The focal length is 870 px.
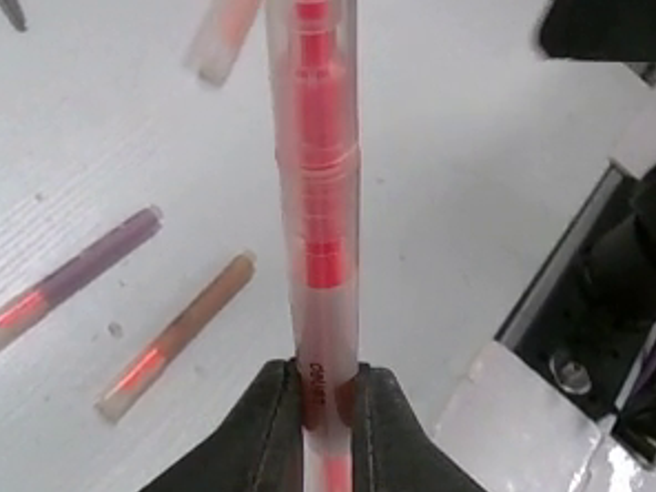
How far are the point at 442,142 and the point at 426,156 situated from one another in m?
0.019

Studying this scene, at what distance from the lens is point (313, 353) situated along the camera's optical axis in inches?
4.95

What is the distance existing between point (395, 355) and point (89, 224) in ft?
0.591

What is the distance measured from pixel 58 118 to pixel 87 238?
0.245 ft

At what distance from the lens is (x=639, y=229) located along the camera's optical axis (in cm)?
50.6

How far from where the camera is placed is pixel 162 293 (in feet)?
1.491

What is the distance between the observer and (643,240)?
50.4cm

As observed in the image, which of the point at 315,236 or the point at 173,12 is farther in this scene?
the point at 173,12

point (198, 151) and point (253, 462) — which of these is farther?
point (198, 151)

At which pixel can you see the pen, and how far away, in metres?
(318, 142), 0.095 metres

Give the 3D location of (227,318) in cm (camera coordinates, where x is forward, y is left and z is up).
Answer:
(46.1, 5.3, -3.8)

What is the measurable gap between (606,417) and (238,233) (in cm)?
24.9

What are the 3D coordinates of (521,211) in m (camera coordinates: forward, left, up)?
(0.580, -0.131, 0.023)

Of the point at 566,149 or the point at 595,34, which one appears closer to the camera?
the point at 595,34

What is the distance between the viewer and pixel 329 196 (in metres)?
0.101

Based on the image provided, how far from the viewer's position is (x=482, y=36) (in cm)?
65.3

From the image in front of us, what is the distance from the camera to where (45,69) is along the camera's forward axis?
495 mm

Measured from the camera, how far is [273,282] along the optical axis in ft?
1.581
